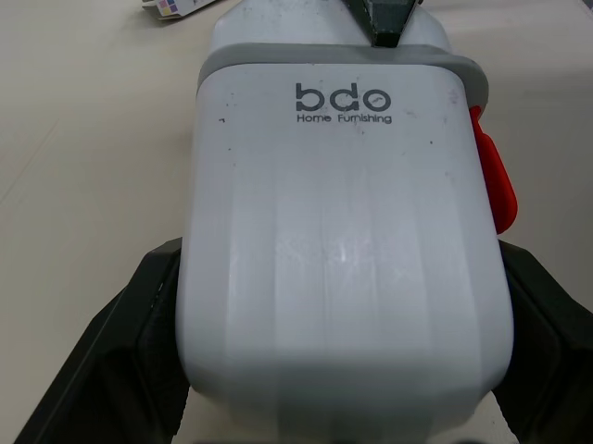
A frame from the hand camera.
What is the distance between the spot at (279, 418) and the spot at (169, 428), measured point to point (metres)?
0.022 metres
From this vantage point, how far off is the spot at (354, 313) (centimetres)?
5.8 centimetres
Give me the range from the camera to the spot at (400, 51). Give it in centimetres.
7.8 centimetres
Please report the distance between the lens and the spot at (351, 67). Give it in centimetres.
7.5 centimetres
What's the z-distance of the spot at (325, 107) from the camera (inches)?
2.8 inches
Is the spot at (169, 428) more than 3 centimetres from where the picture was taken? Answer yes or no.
Yes
